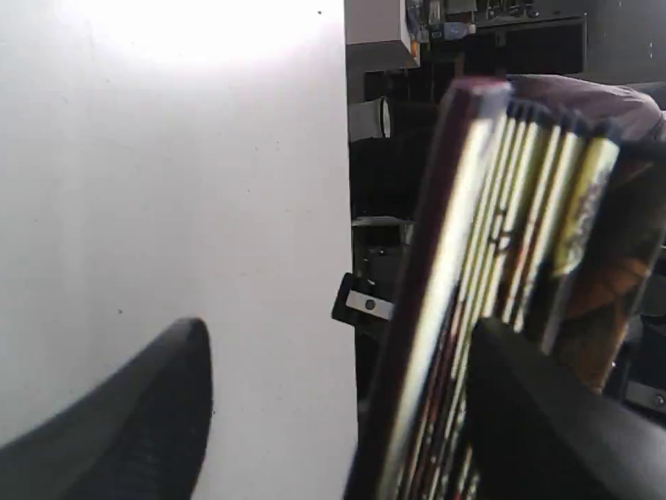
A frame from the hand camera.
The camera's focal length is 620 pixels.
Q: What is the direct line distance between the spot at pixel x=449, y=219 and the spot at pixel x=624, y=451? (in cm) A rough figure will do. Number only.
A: 5
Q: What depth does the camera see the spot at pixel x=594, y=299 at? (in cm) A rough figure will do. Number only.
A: 13
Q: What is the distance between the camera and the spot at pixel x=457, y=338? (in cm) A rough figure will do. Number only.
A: 12
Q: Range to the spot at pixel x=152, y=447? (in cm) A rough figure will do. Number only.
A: 9
